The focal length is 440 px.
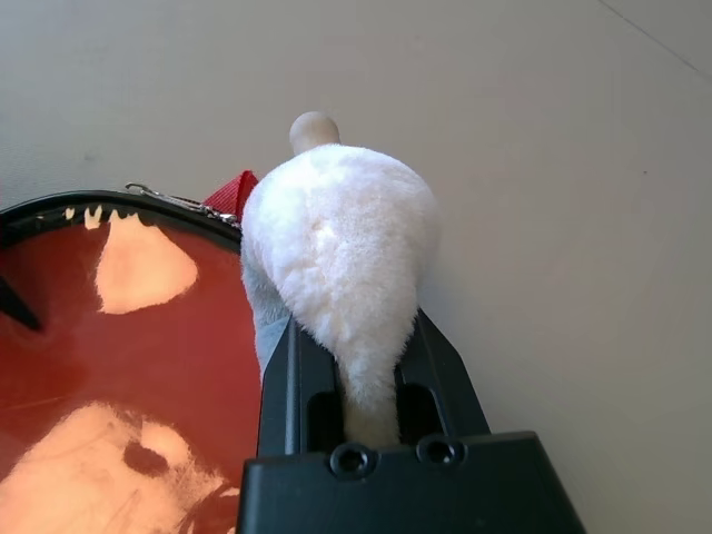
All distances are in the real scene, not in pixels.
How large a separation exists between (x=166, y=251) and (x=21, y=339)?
57 mm

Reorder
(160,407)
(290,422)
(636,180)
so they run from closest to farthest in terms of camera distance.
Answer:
1. (290,422)
2. (160,407)
3. (636,180)

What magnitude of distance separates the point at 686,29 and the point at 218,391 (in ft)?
1.04

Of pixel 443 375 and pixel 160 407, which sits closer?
pixel 443 375

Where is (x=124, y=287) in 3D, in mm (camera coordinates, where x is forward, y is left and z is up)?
(164, 85, -8)

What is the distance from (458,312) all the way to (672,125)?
0.547 feet

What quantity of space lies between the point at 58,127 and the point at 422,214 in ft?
0.56

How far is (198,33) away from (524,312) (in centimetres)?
20.1

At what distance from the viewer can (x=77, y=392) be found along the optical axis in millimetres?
152

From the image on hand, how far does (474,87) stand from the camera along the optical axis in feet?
0.73

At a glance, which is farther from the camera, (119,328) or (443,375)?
(119,328)

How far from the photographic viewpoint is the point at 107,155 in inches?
7.42

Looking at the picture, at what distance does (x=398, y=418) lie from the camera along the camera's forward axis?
94mm

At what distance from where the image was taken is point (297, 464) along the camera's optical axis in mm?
65

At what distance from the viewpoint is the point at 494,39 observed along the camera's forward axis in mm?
232

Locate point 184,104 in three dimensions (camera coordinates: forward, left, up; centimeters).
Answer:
(19.9, 7.6, 7.4)

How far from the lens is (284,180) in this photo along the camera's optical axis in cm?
11.5

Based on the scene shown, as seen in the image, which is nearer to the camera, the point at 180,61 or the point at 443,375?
the point at 443,375

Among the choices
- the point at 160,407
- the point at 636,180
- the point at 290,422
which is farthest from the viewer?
the point at 636,180

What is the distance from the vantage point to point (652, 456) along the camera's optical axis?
180mm

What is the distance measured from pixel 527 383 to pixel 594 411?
31 millimetres

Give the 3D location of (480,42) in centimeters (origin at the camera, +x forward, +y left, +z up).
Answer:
(23.0, -6.9, 11.8)

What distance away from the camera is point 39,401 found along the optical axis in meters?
0.15
